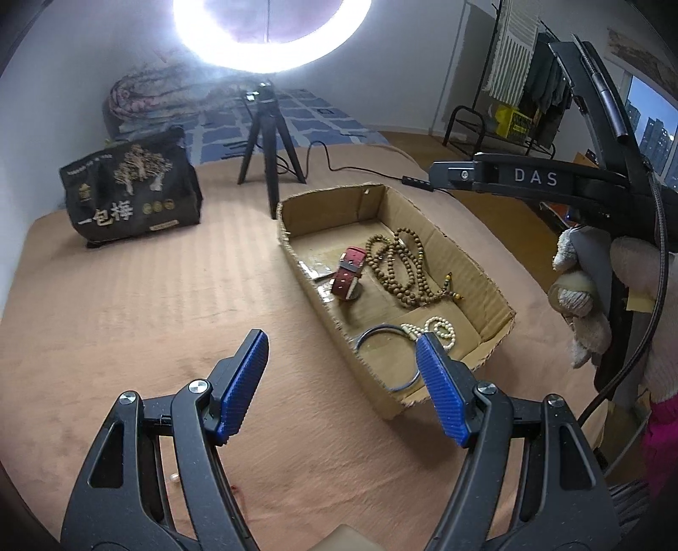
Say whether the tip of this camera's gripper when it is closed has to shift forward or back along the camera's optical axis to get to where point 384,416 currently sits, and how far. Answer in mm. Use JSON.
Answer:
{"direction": "forward", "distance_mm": 70}

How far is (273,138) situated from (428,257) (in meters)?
0.271

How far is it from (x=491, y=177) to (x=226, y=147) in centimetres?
65.1

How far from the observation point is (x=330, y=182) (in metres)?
0.470

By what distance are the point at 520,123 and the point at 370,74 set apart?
1285mm

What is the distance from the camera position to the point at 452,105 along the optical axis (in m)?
1.761

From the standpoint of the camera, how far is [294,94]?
3.737 feet

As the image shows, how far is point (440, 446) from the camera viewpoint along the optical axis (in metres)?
0.187

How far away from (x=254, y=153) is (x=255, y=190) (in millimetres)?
190

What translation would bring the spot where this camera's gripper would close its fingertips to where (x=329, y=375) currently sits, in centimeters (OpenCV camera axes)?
(-0.9, 6.6, 9.7)

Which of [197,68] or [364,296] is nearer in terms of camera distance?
[364,296]

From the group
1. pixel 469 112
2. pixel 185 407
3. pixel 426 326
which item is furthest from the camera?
pixel 469 112

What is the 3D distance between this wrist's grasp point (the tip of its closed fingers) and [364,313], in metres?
0.149

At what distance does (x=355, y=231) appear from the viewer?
36.4 centimetres

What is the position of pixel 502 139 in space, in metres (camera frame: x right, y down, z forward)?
(1.273, -1.001, 1.569)

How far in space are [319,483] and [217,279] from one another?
24.2 centimetres

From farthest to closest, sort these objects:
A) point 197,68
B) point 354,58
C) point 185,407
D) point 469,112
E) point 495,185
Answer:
1. point 469,112
2. point 354,58
3. point 197,68
4. point 495,185
5. point 185,407

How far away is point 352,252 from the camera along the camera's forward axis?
0.255 m

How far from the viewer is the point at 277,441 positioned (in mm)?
180

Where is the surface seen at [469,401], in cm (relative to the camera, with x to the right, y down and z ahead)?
(4.1, 4.2, 6.7)

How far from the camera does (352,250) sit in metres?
0.257

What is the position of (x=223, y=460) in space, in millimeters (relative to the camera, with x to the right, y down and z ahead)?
(-97, 161, 158)

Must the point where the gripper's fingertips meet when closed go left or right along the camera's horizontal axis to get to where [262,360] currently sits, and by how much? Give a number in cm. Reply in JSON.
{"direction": "left", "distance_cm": 3.3}

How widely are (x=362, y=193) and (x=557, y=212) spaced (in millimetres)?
1522

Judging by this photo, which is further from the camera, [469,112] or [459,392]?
[469,112]

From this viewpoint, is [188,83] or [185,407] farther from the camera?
[188,83]

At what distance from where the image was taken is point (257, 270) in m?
0.303
